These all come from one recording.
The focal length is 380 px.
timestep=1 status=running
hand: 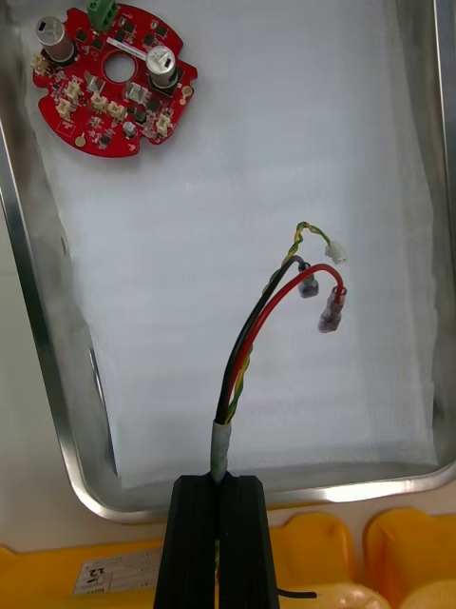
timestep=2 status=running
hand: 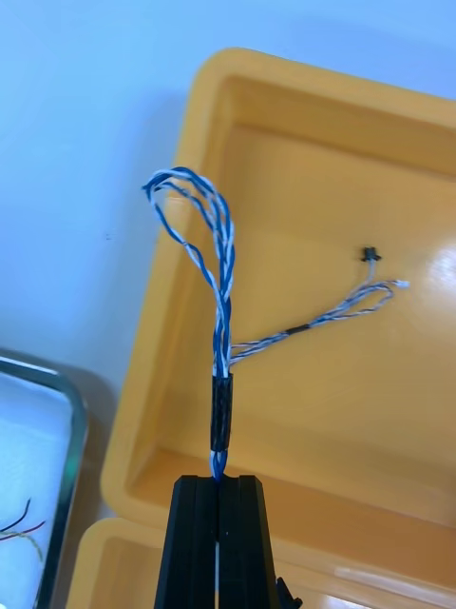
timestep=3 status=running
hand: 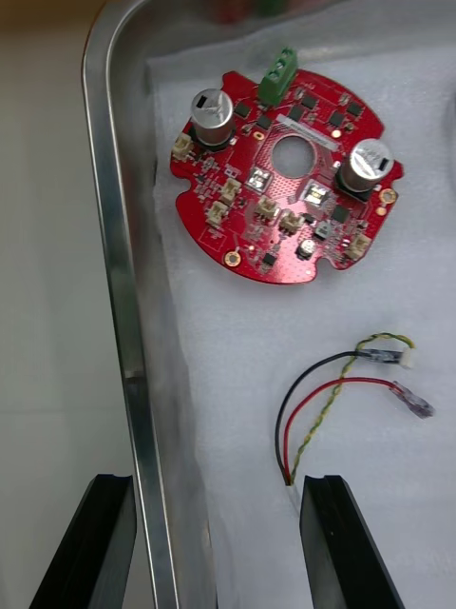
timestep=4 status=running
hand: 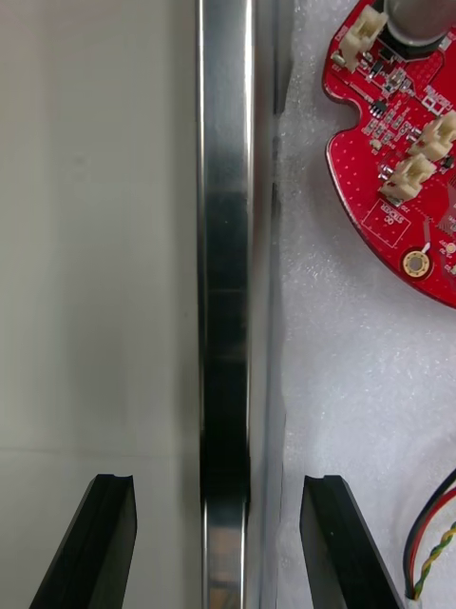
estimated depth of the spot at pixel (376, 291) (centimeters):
10.2
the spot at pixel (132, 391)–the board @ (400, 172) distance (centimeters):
9.5
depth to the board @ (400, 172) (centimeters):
8.1
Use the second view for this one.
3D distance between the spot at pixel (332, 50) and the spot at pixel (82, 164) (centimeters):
20.9
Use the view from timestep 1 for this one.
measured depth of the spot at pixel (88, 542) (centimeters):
28.2
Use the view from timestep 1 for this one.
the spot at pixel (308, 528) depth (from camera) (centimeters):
25.9
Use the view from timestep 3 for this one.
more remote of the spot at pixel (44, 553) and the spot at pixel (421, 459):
spot at pixel (44, 553)
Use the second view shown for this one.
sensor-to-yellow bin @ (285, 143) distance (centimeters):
28.3
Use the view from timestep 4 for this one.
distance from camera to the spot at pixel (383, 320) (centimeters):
10.4
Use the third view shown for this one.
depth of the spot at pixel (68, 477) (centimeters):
19.2
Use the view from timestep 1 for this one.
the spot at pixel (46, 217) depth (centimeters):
23.3
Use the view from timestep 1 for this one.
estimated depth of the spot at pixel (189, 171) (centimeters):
23.3
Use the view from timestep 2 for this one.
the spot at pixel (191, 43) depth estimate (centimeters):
28.2
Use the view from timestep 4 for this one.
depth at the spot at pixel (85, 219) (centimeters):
10.7
